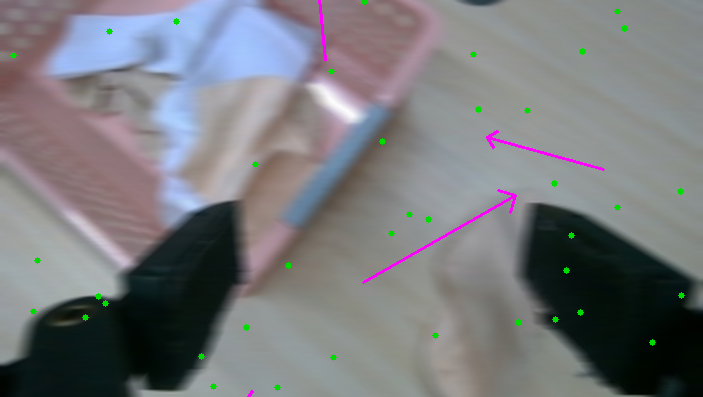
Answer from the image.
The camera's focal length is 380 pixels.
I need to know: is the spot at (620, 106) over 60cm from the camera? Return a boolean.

false

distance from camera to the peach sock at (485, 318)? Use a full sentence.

From the lens, the peach sock at (485, 318) is about 25.0cm away.

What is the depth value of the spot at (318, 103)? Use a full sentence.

The z-distance from the camera to the spot at (318, 103) is 27.9cm.

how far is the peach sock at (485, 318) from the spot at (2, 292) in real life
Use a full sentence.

The straight-line distance between the spot at (2, 292) and the peach sock at (485, 318) is 33.9cm.

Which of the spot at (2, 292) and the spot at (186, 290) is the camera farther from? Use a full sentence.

Of the spot at (2, 292) and the spot at (186, 290), the more distant from the viewpoint is the spot at (2, 292).

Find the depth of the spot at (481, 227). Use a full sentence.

Along the camera's viewing axis, the spot at (481, 227) is 26.3cm out.

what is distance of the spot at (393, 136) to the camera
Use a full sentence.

From the lens, the spot at (393, 136) is about 28.5cm away.

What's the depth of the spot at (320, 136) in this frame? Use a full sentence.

In this image, the depth of the spot at (320, 136) is roughly 27.8cm.

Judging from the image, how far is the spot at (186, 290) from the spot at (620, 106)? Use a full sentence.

The direct distance between the spot at (186, 290) and the spot at (620, 106) works out to 33.0cm.

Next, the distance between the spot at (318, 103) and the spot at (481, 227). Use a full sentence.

As the crow flies, the spot at (318, 103) to the spot at (481, 227) is 14.7cm.

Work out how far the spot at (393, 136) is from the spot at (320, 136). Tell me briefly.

Straight-line distance, the spot at (393, 136) to the spot at (320, 136): 5.5cm.

